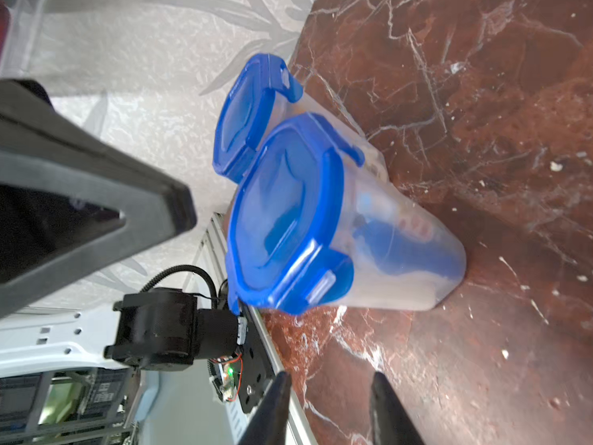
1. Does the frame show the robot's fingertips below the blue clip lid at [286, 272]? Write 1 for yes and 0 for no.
1.
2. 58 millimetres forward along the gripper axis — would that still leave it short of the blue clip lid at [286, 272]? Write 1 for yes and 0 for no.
0
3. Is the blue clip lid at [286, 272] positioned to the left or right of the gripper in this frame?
In this image, the blue clip lid at [286, 272] sits on the gripper's left.
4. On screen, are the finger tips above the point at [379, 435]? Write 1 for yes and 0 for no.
1.
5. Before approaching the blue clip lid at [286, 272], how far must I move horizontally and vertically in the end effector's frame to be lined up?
In the gripper frame, pointing the fingers straight at the blue clip lid at [286, 272] calls for a shift of 16 millimetres left and 27 millimetres up.
